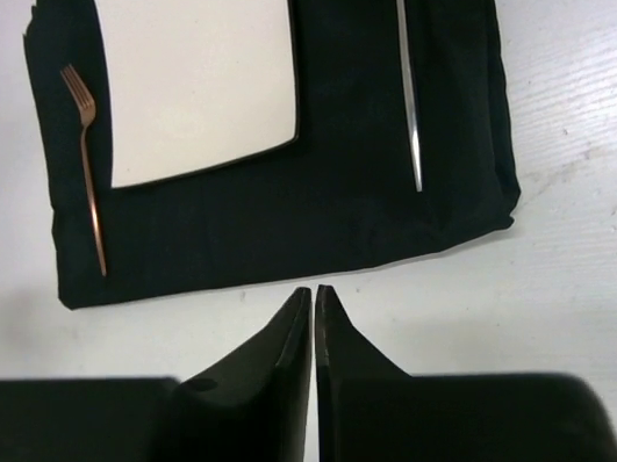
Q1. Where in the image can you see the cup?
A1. not in this picture

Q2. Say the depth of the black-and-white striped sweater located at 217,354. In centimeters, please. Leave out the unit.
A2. black-and-white striped sweater not visible

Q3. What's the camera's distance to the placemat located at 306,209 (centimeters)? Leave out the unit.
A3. 33.5

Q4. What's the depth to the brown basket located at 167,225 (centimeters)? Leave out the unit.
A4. no brown basket in view

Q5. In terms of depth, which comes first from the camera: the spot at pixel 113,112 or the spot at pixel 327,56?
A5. spot at pixel 327,56

